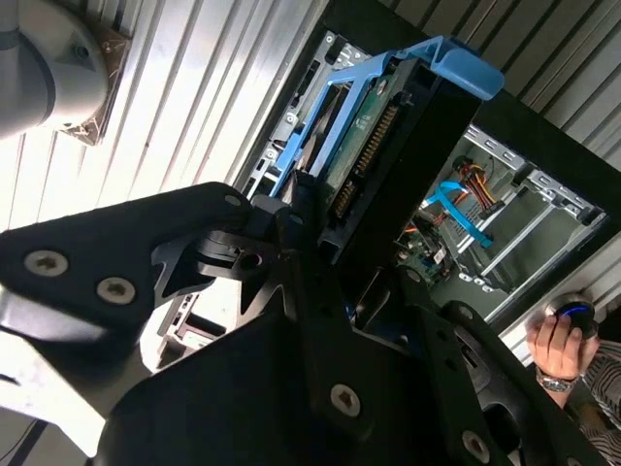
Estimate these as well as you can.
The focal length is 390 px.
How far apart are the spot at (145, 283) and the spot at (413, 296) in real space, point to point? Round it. about 0.07 m
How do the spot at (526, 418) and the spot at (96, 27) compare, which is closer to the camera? the spot at (526, 418)
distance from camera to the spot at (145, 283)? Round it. about 0.07 m
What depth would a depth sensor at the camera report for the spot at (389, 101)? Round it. about 0.12 m
